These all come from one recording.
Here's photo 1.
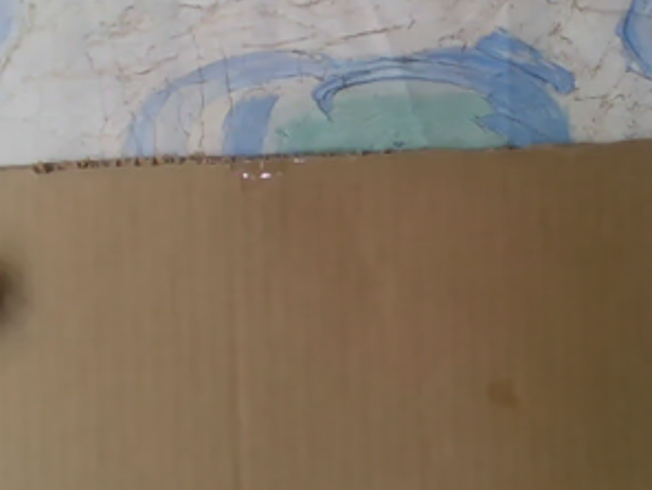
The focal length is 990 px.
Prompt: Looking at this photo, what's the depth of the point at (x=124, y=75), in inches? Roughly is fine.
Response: 17 inches

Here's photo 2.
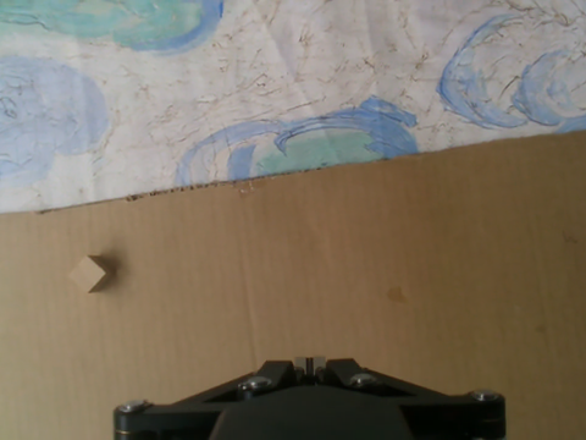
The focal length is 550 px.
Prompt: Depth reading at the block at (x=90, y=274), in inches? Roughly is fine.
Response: 16 inches

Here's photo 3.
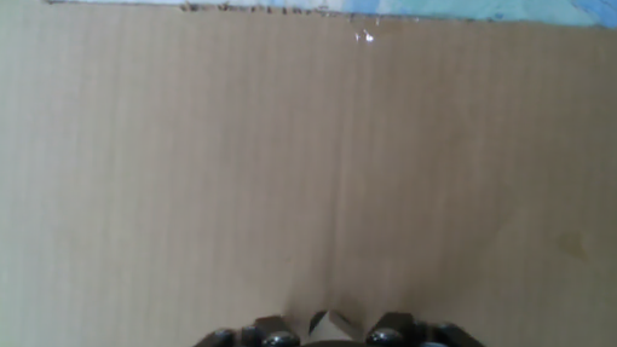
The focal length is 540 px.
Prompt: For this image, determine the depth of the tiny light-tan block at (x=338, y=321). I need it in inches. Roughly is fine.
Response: 10 inches

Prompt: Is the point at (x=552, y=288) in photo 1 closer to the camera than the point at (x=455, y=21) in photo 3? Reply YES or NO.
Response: NO

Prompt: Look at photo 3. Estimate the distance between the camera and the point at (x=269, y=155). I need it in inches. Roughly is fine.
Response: 11 inches

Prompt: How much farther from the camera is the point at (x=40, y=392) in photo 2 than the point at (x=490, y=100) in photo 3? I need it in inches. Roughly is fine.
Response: 7 inches

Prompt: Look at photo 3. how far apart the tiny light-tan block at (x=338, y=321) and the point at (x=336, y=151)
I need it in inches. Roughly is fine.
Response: 3 inches

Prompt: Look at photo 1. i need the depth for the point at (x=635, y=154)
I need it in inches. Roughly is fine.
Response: 16 inches

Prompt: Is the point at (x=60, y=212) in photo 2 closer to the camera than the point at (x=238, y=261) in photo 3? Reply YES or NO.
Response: NO

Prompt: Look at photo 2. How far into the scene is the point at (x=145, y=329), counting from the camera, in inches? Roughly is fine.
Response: 17 inches

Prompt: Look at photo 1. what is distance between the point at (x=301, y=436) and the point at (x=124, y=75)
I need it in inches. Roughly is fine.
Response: 7 inches

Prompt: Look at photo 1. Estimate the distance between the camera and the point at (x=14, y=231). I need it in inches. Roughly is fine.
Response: 17 inches

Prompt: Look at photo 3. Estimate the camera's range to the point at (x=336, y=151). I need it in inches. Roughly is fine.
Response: 10 inches

